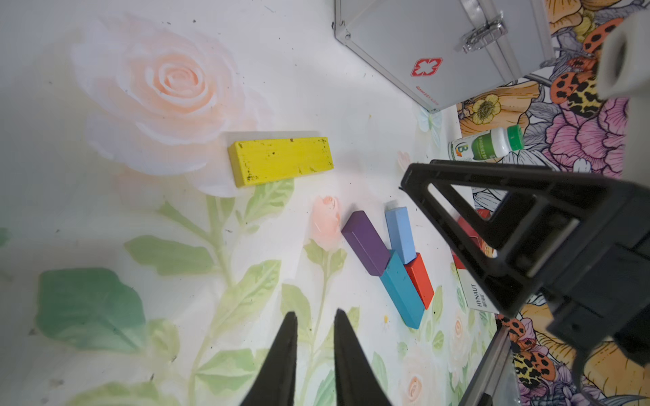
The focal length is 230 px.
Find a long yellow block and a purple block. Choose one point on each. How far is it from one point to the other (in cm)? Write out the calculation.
Long yellow block: at (265, 161), depth ~ 16.7 cm
Purple block: at (360, 233), depth ~ 22.5 cm
Offset across the image ~ 9.9 cm
Depth offset = 22.5 - 16.7 = 5.8 cm
Straight-line distance = sqrt(offset across the image**2 + depth offset**2) = sqrt(9.9**2 + 5.8**2) = 11.5 cm
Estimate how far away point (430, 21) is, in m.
0.243
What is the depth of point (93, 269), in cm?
11.2
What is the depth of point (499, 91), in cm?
52.8
